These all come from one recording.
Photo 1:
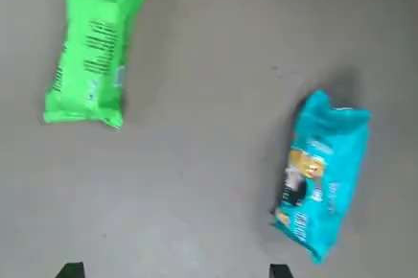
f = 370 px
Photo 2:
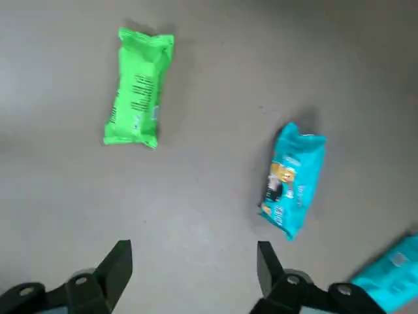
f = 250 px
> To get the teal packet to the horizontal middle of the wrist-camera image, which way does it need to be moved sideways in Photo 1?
left
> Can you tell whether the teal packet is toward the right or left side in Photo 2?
right
